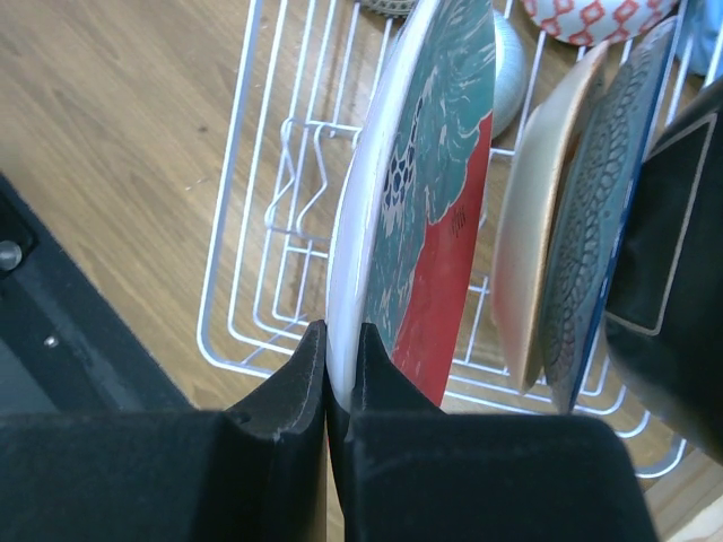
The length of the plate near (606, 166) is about 0.15 metres.
